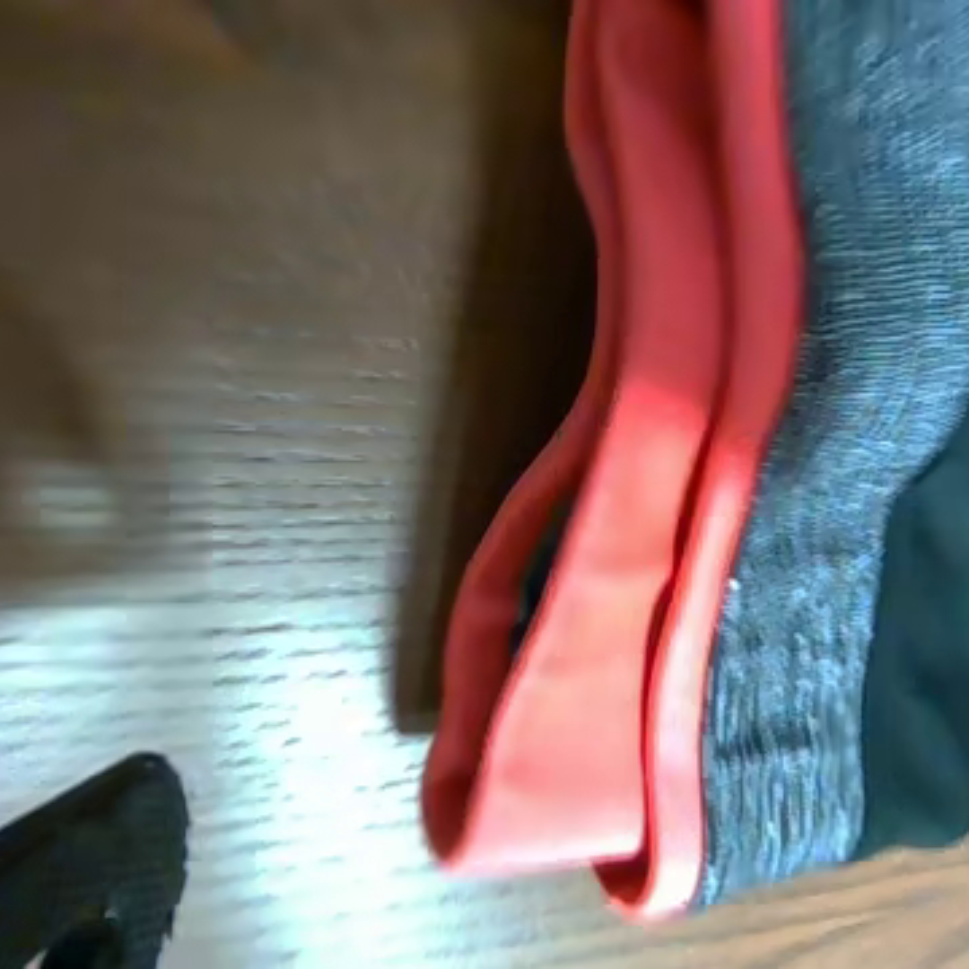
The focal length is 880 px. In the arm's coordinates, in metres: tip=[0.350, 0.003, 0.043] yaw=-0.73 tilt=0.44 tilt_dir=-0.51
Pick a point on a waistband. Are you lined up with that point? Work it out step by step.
Waistband: at (639, 539)
Where the gripper would land: (435, 610)
Gap right in the image ≈ 0.024 m
Gap up in the image ≈ 0.016 m
Image right, in the arm's axes = (cos(yaw), sin(yaw)) = (cos(-0.73), sin(-0.73)) = (0.745, -0.667)
Image up, in the arm's axes = (-sin(yaw), cos(yaw)) = (0.667, 0.745)
Move = gap right * image right + gap up * image up = 0.024 * (0.745, -0.667) + 0.016 * (0.667, 0.745) = (0.029, -0.004) m
New position = tip + move = (0.350, 0.003) + (0.029, -0.004) = (0.379, -0.001) m
Length of the move = sqrt(0.029^2 + (-0.004)^2) = 0.029 m
Lined up (within 0.02 m)? 0.029 >= 0.02, so no
